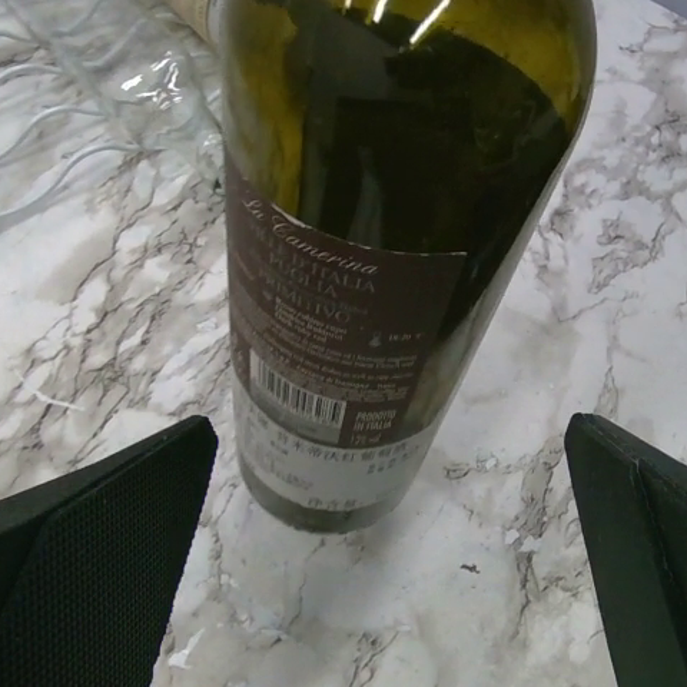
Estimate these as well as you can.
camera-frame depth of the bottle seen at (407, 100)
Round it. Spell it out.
Ten centimetres.
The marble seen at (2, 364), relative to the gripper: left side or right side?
Left.
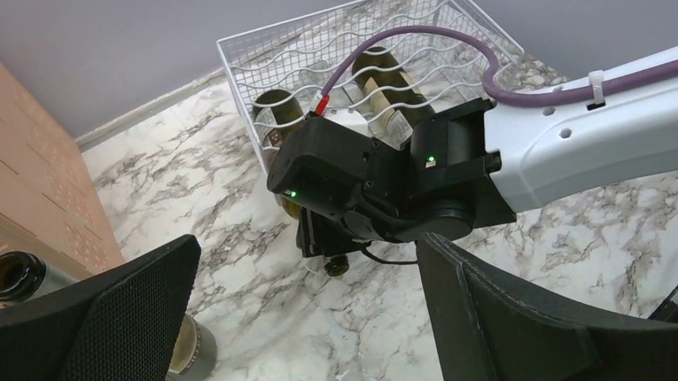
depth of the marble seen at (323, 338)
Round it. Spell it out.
Forty-six centimetres.
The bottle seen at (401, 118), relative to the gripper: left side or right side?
Right.
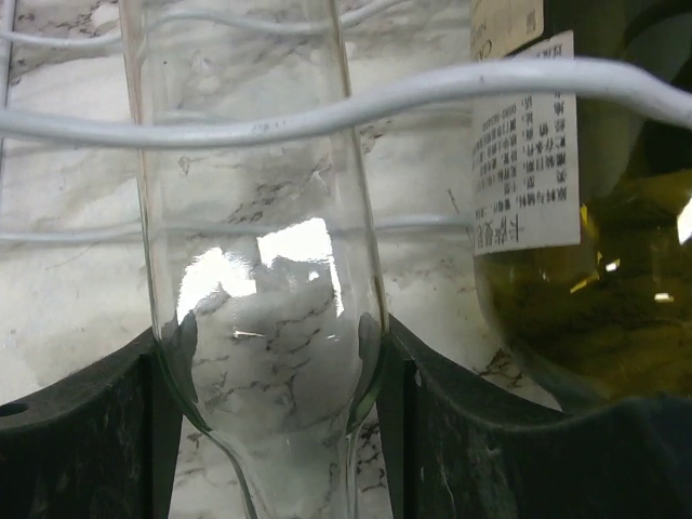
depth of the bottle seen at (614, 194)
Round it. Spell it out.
Nine centimetres.
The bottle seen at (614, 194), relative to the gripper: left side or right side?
Right.
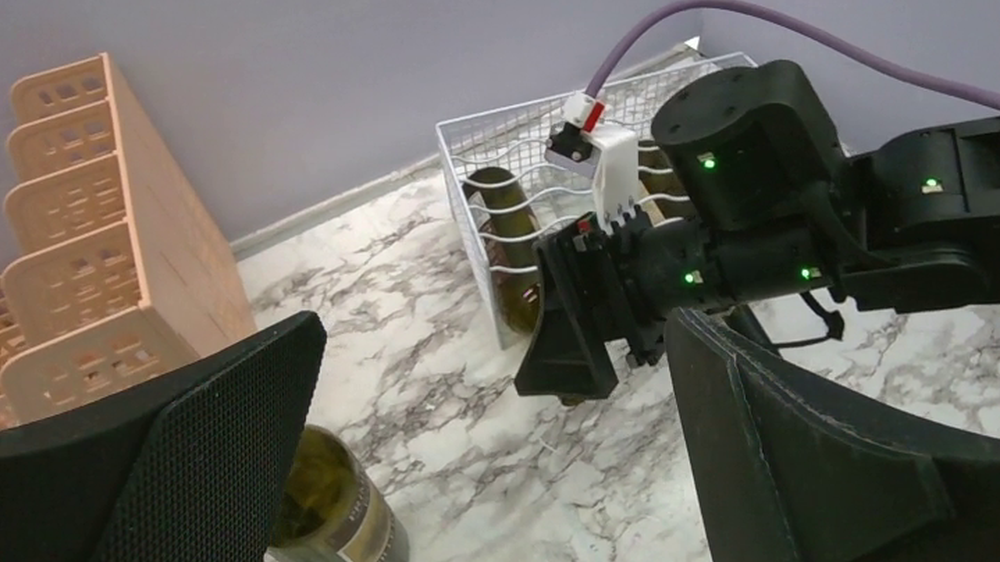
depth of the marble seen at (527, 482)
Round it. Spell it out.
Fifty-four centimetres.
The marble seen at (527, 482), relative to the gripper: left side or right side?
Right.
